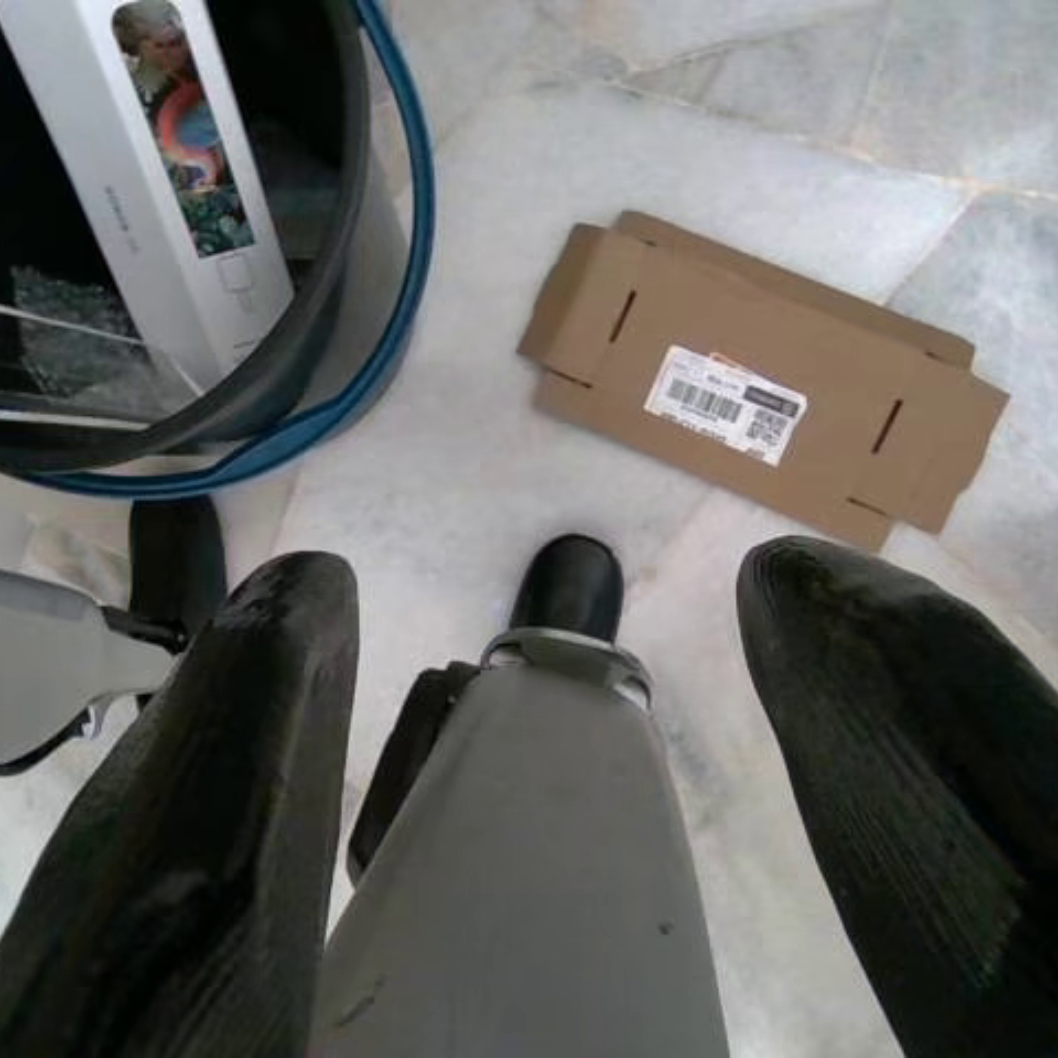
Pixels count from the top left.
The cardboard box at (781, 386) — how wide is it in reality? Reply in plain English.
Width-wise, the cardboard box at (781, 386) comes in at 14.1cm.
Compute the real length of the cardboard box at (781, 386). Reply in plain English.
The maximum extent of the cardboard box at (781, 386) is roughly 30.1cm.
